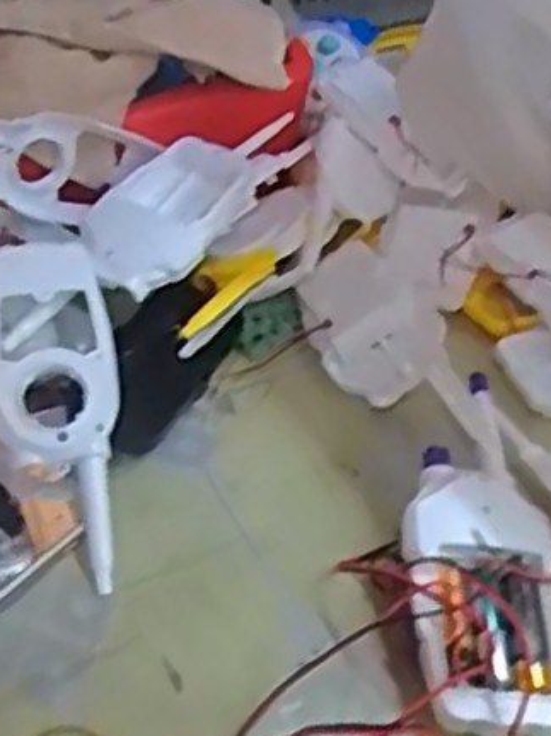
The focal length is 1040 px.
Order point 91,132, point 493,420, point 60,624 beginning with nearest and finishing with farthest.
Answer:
point 60,624, point 493,420, point 91,132

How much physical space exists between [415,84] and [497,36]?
5.3cm

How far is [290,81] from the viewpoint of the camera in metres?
0.597

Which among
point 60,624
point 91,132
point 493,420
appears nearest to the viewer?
point 60,624

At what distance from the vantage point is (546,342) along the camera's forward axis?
1.891ft

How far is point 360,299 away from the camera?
56.9cm

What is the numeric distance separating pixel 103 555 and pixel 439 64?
312 millimetres

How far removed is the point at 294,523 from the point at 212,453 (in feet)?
0.182

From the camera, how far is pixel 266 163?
0.609 meters

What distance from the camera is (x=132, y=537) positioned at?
1.575 feet

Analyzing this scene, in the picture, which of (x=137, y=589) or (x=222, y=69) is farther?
(x=222, y=69)

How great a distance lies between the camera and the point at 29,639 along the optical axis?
0.446m

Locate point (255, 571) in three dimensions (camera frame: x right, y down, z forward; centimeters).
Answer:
(-0.9, 8.9, 48.3)

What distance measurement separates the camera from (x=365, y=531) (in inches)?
19.75

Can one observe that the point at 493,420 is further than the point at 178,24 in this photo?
No

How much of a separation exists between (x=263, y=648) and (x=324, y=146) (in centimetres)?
28.5

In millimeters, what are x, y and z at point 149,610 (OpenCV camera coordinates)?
(-54, 101, 462)

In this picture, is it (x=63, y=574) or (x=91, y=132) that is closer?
(x=63, y=574)

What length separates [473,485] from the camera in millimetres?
472

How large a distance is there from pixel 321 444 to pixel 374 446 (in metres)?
0.027

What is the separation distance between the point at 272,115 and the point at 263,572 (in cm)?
26.4

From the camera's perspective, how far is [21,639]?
446 mm

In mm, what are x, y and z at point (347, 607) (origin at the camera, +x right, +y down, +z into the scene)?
(31, 103, 476)
